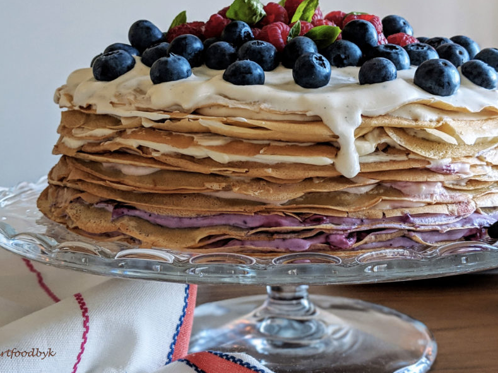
[request] When you look at this photo, can you tell me which of the two, the raspberry located at column 365, row 18 or the blueberry located at column 437, row 77, is positioned farther away from the camera that took it?
[reply] The raspberry is the more distant one.
[request] For a two-finger grasp, how wide is the blueberry located at column 437, row 77? Give it in cm. Round it.
[reply] Around 2 cm, I'd say.
[request] Not the pixel distance, the real one: how far is the crepe cake located at column 293, row 160 from the raspberry located at column 365, row 18? Give it in cm. Round it.
[reply] Around 11 cm.
